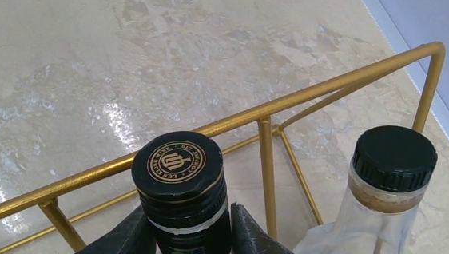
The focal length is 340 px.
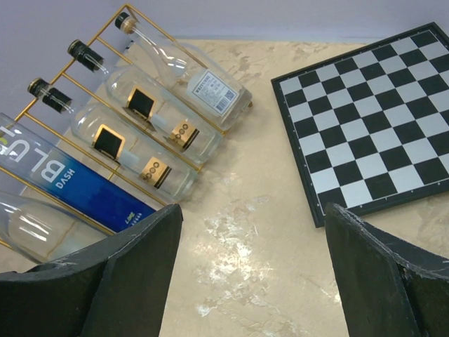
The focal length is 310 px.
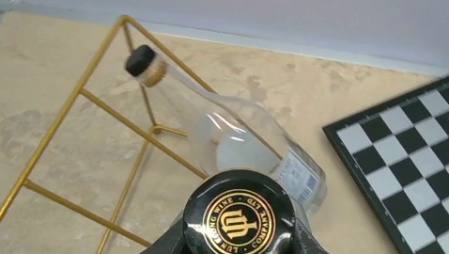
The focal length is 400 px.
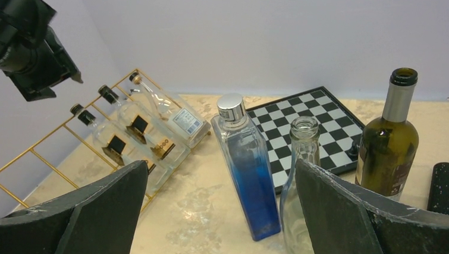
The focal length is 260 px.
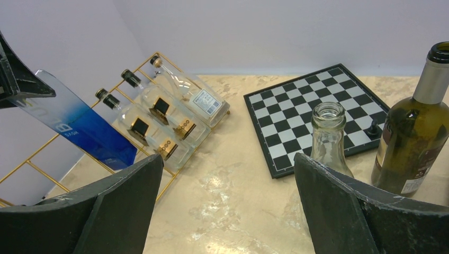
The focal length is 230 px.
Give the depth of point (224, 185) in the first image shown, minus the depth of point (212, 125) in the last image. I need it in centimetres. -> -54.5 centimetres
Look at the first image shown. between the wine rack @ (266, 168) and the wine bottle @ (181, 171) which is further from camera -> The wine rack
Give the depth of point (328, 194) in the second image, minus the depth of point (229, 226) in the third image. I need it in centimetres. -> 32.4 centimetres
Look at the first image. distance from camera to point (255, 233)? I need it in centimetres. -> Approximately 10.4 centimetres
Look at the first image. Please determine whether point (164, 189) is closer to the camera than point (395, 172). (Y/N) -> Y
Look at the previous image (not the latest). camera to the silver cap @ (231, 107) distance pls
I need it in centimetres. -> Approximately 31.5 centimetres
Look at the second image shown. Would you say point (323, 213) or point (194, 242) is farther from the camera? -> Point (194, 242)
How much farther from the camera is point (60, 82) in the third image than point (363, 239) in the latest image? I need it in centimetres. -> 52.8 centimetres
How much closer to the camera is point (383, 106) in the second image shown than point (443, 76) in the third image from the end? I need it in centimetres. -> 11.4 centimetres
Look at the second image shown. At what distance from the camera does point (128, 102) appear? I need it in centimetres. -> Approximately 49.9 centimetres
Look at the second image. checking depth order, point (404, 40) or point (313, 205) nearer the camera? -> Point (313, 205)
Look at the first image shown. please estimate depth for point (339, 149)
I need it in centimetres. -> Approximately 36.0 centimetres
